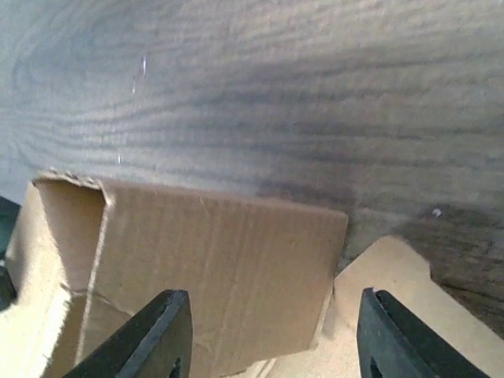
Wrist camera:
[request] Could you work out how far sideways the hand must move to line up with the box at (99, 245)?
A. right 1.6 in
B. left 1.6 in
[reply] B. left 1.6 in
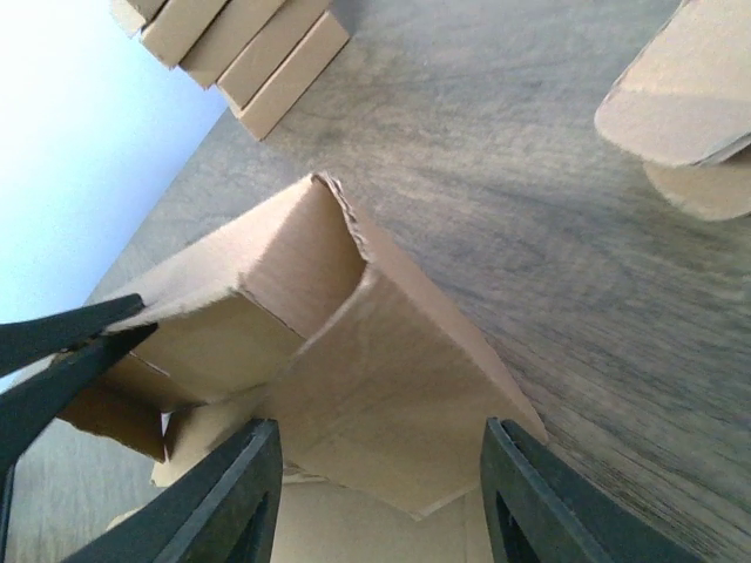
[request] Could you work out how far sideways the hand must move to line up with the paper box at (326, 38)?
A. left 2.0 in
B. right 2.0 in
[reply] A. left 2.0 in
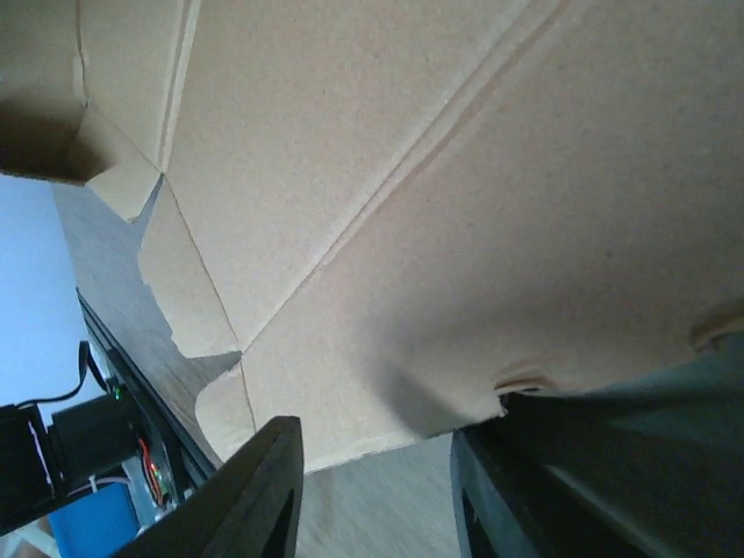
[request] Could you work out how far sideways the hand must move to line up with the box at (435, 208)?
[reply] right 0.4 in
